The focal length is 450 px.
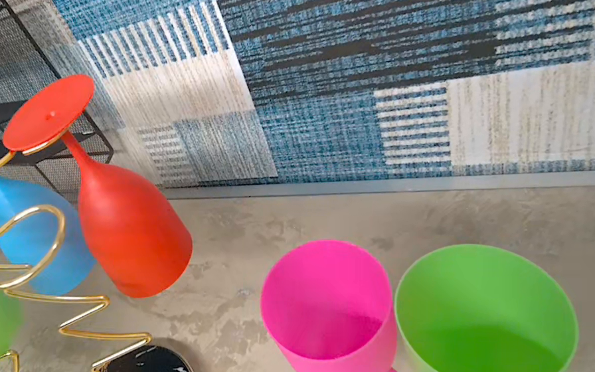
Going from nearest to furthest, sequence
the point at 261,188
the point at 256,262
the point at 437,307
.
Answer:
1. the point at 437,307
2. the point at 256,262
3. the point at 261,188

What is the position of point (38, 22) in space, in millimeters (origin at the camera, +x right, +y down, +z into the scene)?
(-347, -209, 538)

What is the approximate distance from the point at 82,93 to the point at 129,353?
12.26 inches

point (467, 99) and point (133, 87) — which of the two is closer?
point (467, 99)

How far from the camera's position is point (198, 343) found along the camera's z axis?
49.4cm

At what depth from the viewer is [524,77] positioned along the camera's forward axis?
509 mm

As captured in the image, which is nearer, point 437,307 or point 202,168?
point 437,307

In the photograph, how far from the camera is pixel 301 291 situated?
351mm

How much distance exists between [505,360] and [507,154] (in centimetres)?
28.1

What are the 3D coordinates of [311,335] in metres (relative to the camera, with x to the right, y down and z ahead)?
(0.006, 0.109, 0.366)

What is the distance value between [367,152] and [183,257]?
305 mm

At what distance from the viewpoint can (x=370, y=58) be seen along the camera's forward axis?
517 millimetres

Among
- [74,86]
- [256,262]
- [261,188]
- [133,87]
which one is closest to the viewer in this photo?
[74,86]

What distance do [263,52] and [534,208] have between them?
0.310 meters

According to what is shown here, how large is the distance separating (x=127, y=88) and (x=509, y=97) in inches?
17.55

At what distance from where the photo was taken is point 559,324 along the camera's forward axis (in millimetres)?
287

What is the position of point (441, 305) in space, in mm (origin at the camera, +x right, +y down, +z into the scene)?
(87, 73, 334)

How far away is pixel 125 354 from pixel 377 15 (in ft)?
1.411

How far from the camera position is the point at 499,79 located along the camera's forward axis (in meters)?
0.514

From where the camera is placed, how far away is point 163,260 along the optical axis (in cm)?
35.7

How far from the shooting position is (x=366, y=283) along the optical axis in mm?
343

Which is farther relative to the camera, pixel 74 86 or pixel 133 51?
pixel 133 51

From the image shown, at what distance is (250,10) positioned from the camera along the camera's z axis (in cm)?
49.6
